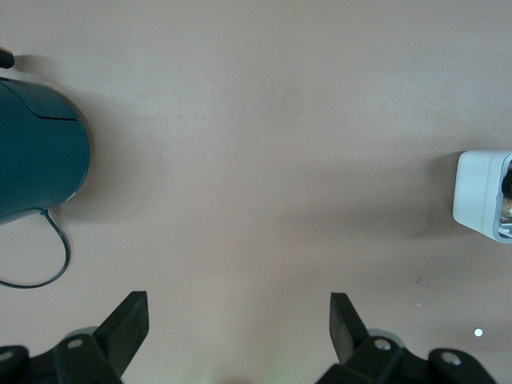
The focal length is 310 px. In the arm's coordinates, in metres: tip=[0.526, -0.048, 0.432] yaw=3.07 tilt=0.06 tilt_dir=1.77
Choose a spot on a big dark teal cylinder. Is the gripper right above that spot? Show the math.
Big dark teal cylinder: at (43, 136)
Spot straight below the gripper: (249, 194)
Gap right in the image ≈ -0.298 m
Gap up in the image ≈ 0.112 m
Image right, in the arm's axes = (cos(yaw), sin(yaw)) = (cos(3.07), sin(3.07)) = (-0.997, 0.072)
Image up, in the arm's axes = (-sin(yaw), cos(yaw)) = (-0.072, -0.997)
Move = gap right * image right + gap up * image up = -0.298 * (-0.997, 0.072) + 0.112 * (-0.072, -0.997) = (0.289, -0.133) m
Target = tip + move = (0.526, -0.048) + (0.289, -0.133) = (0.815, -0.181) m
Length of the move = sqrt(0.289^2 + (-0.133)^2) = 0.318 m
Lined up (within 0.02 m)? 0.318 >= 0.02, so no
